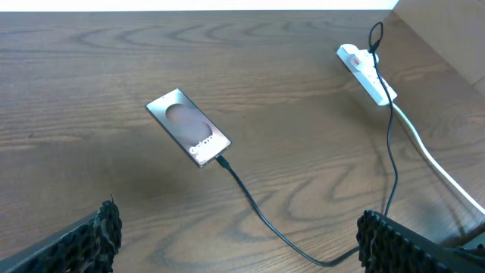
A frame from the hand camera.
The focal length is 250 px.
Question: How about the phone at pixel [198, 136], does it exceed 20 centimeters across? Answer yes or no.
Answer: no

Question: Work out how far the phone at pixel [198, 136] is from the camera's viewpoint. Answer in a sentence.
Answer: The phone at pixel [198, 136] sits about 44.4 centimeters away.

